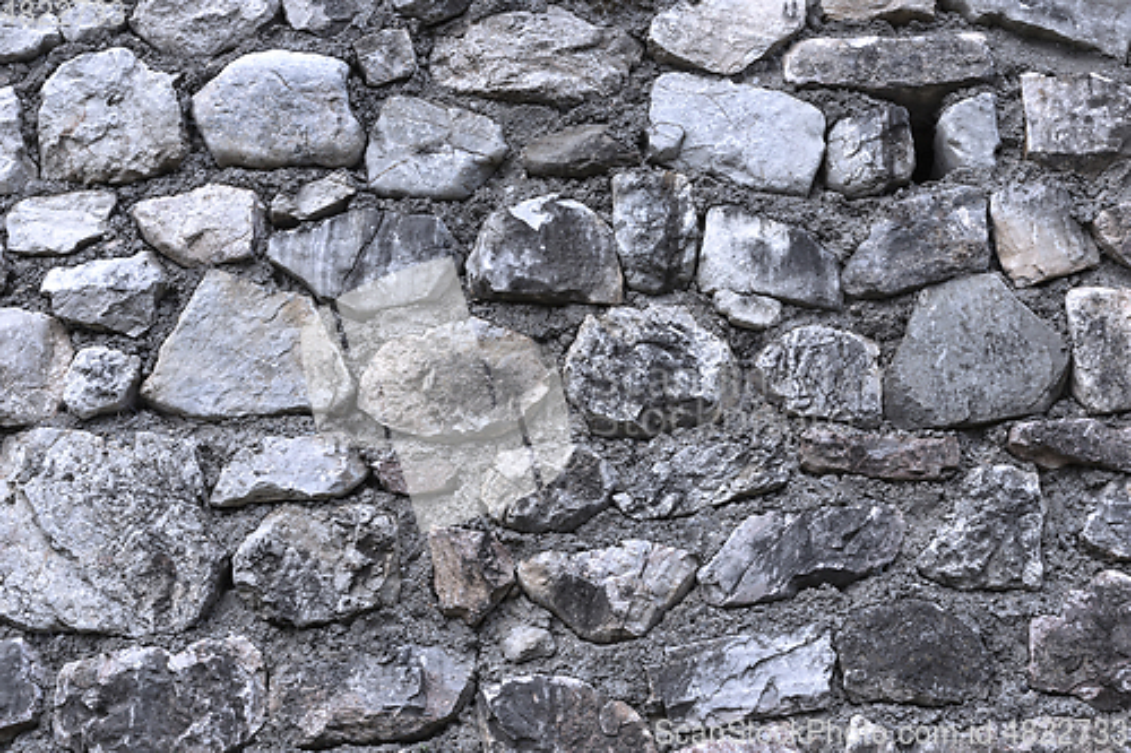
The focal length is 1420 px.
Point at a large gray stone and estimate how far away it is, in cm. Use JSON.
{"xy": [973, 358], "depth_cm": 238.3}
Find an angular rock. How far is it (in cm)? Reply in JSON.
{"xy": [801, 552], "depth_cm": 234.4}
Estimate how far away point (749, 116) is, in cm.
244.5
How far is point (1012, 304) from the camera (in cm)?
239.6
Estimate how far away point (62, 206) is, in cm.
246.9
